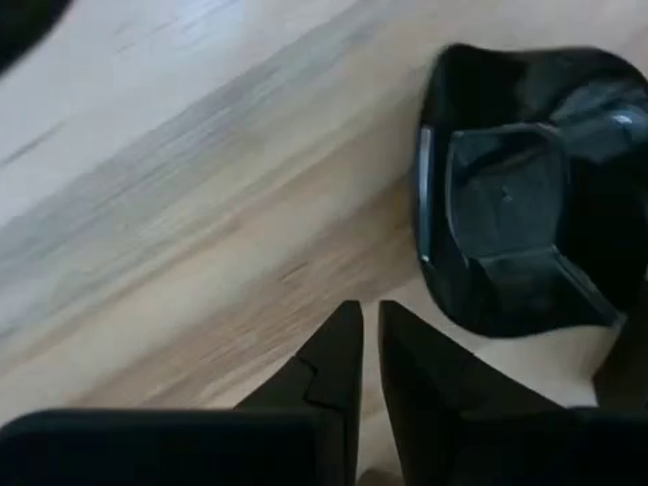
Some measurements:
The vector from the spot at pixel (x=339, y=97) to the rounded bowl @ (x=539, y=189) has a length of 7.0 cm.
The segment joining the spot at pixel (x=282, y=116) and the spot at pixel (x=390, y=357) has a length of 8.1 cm.
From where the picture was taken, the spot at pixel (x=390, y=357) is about 9.0 cm away.
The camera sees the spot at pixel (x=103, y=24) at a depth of 11.9 cm.
